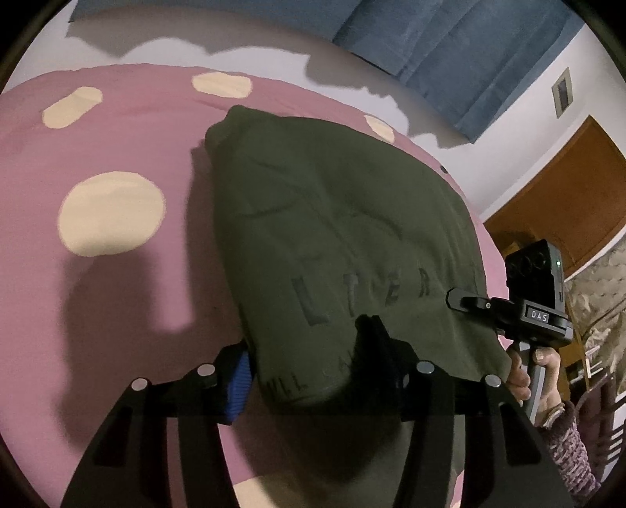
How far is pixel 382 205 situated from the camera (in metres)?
0.16

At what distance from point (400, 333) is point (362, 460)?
0.241ft

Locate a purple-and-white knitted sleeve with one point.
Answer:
[567,449]

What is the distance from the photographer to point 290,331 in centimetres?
9.5

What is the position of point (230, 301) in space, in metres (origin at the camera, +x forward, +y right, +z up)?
(0.158, -0.057, -0.027)

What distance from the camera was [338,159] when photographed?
16.2 centimetres

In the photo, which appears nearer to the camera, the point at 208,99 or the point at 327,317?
the point at 327,317

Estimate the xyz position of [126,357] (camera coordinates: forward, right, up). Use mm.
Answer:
(101, -110, -56)

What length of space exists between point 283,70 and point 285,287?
66.9 centimetres

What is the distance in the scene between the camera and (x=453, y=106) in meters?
0.60

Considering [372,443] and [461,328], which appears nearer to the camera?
[372,443]

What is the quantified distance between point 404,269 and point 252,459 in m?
0.15

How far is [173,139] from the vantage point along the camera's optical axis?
0.21 metres

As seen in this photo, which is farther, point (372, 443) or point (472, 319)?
point (472, 319)

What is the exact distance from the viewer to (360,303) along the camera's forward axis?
11.8 cm

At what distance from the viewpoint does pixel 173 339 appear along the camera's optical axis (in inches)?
4.89

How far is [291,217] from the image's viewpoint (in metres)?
0.13

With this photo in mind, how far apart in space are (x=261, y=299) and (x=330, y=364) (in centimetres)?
4.0
